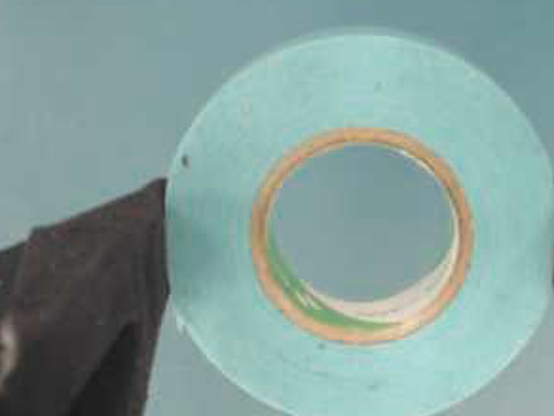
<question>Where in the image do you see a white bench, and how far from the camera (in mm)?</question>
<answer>not in this picture</answer>
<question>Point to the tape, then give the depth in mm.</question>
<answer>(361, 327), 163 millimetres</answer>
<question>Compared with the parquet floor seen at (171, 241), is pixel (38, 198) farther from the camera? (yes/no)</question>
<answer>parquet floor not visible</answer>
